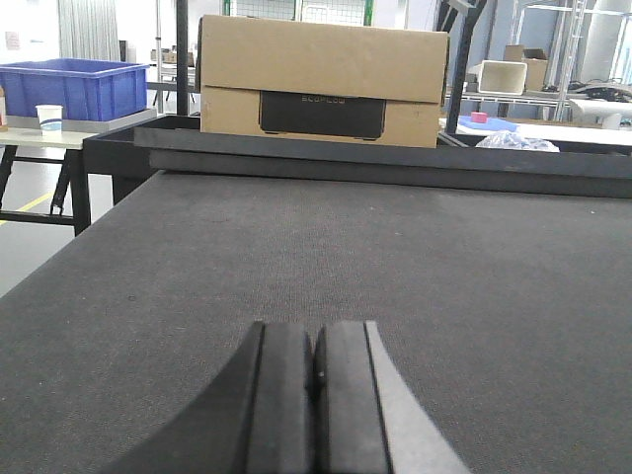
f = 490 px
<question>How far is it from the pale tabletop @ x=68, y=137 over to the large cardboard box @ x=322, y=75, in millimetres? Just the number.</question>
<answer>783</answer>
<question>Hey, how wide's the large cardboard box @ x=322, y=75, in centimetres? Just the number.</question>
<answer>20.6</answer>
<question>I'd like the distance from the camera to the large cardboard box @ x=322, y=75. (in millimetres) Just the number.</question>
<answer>896</answer>
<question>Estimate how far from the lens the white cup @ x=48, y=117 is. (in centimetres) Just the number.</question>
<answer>132.8</answer>
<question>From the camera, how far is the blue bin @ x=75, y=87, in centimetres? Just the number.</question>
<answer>137.7</answer>
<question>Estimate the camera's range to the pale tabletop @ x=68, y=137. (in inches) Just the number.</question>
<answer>51.7</answer>
